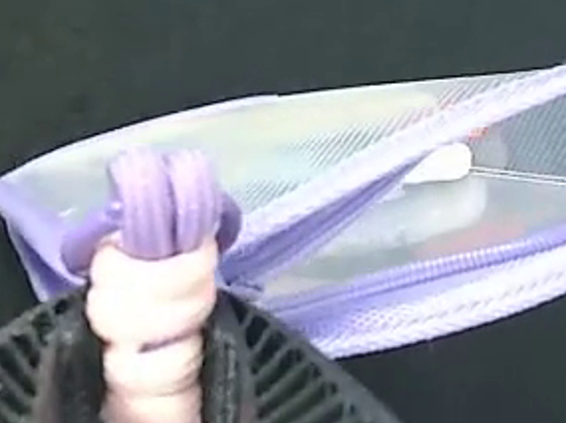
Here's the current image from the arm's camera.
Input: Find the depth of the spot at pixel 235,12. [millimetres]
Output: 386 millimetres
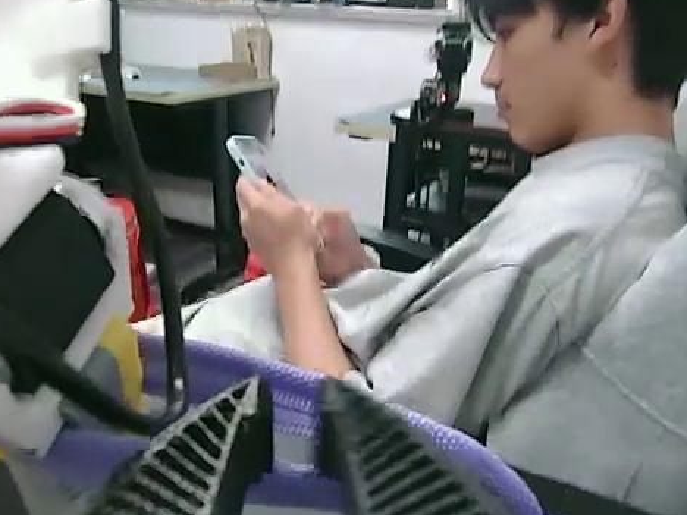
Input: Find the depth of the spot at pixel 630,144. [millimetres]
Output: 572 millimetres
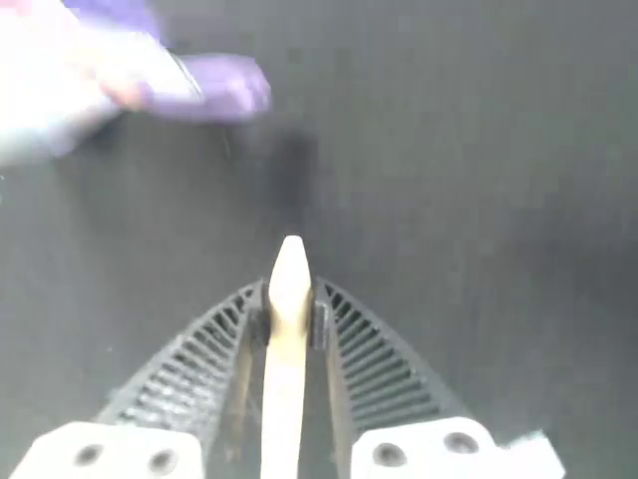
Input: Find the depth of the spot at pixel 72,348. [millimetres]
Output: 289 millimetres
